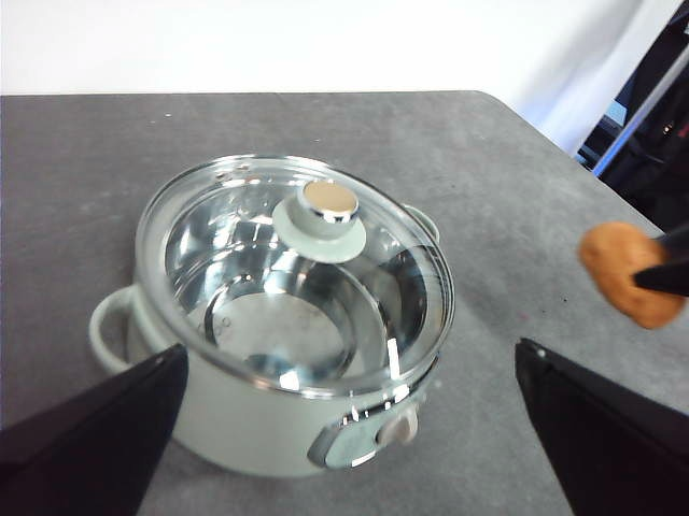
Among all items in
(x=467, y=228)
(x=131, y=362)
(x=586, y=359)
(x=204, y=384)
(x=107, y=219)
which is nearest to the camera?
(x=204, y=384)

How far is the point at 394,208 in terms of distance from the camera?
45.7 cm

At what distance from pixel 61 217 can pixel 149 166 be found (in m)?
0.128

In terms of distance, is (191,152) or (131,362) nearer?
(131,362)

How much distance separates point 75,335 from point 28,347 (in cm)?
3.5

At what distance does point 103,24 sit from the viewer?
0.623 metres

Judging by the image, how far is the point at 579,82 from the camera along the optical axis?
1336 millimetres

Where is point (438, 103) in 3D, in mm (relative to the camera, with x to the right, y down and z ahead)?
(176, -318, 1001)

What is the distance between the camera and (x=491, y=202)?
0.782m

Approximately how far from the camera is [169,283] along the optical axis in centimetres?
33.2

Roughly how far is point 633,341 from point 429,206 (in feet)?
1.063

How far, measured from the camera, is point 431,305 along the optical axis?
1.291 ft

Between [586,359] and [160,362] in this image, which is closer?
[160,362]

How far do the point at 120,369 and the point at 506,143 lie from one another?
850 mm

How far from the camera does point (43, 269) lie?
1.501 feet

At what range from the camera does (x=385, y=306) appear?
45.9 centimetres

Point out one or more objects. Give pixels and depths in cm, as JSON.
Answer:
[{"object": "pot", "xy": [214, 429], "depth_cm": 32.6}]

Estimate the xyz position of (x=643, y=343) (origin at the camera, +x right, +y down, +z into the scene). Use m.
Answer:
(0.380, 0.111, 0.642)
